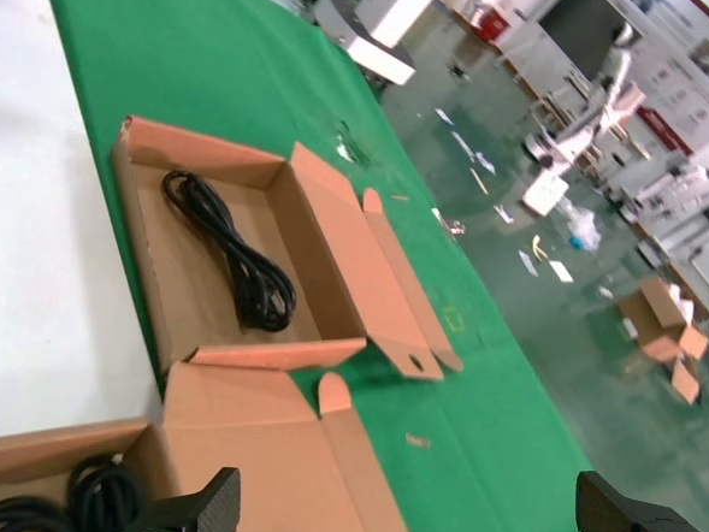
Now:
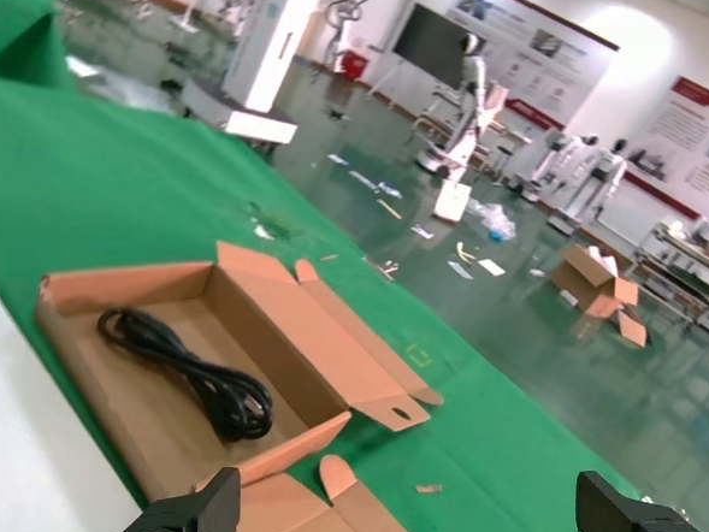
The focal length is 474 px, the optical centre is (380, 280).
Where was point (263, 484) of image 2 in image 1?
[262, 374]
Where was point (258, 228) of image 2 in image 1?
[341, 146]
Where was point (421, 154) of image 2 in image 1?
[530, 137]
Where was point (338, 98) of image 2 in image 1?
[466, 55]
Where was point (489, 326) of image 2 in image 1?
[537, 328]
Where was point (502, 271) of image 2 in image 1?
[571, 279]
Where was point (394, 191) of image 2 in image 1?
[489, 165]
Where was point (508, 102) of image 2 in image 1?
[641, 110]
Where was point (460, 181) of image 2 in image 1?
[560, 175]
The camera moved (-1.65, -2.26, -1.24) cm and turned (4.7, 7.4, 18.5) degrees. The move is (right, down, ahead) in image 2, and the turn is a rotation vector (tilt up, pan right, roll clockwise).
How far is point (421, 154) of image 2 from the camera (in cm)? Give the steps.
In image 1: (530, 137)
Lens distortion: small
Without the rotation = (530, 137) rotated by (-4.7, -7.4, -18.5) degrees = (419, 153)
Shift in x = 419 - 421 = -2 px, too small to triangulate
Depth ~ 591.6 cm
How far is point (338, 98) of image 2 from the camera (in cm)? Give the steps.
In image 1: (466, 55)
Lens distortion: small
Without the rotation = (466, 55) rotated by (-4.7, -7.4, -18.5) degrees = (337, 96)
Shift in y = 96 - 98 = -2 px, too small to triangulate
Depth ~ 656.2 cm
